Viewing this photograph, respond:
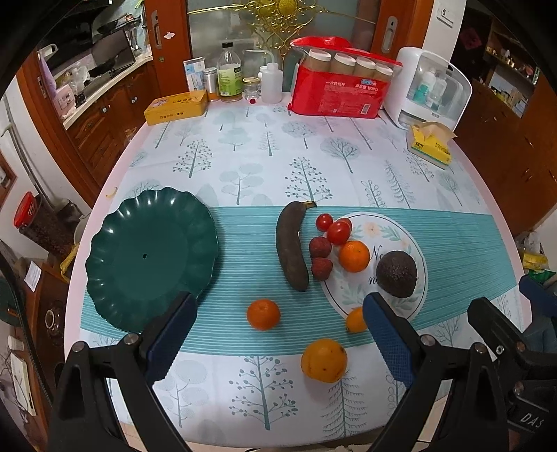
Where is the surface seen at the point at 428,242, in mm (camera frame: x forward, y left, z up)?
(332, -285, -13)

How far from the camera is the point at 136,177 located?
14.86 inches

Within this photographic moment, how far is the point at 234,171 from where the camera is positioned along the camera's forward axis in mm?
388

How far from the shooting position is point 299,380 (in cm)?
22.1

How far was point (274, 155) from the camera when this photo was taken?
417 millimetres

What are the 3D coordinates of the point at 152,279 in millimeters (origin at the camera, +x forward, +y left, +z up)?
(268, 180, -63)

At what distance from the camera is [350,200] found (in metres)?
0.367

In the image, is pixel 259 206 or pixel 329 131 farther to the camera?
pixel 329 131

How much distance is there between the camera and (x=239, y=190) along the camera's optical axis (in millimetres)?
365

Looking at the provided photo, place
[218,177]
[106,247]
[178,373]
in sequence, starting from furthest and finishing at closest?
[218,177], [106,247], [178,373]

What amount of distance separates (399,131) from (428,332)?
57.5 cm

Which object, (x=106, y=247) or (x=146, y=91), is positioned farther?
(x=146, y=91)

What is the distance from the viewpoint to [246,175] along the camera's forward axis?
38.4 centimetres

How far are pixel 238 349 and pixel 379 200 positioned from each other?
0.351 meters

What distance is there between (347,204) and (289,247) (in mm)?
153

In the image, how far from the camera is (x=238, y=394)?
0.680 ft

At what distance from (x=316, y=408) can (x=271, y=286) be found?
0.179 meters

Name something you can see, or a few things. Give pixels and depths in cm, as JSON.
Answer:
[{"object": "table", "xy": [244, 146], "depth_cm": 43.0}]
